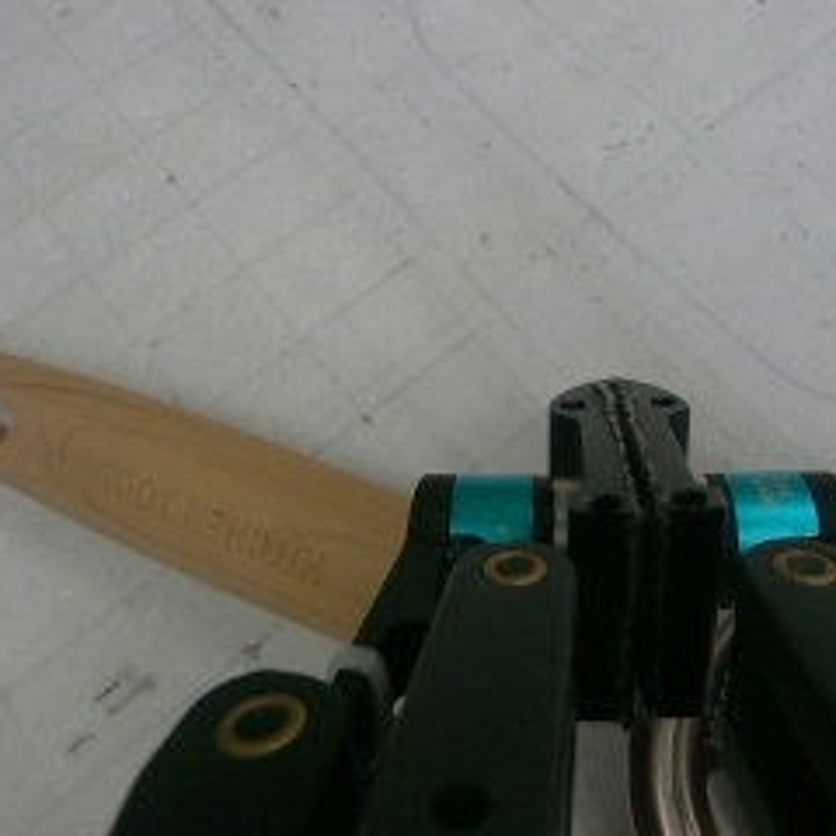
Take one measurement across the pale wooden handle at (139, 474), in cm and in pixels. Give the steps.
Physical size ≈ 2.2 cm
Endpoints: (113, 539), (169, 404)
Apparent size = √((169 − 113)² + (539 − 404)²) = 146 px
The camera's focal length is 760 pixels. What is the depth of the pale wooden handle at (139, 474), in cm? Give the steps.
Depth = focal length × physical size / apparent size = 760 × 2.2 / 146 = 11.5 cm
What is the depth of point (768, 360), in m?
0.13
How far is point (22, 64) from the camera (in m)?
0.16
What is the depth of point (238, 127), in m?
0.15
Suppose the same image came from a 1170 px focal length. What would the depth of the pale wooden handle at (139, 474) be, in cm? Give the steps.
Depth = focal length × physical size / apparent size = 1170 × 2.2 / 146 = 17.6 cm
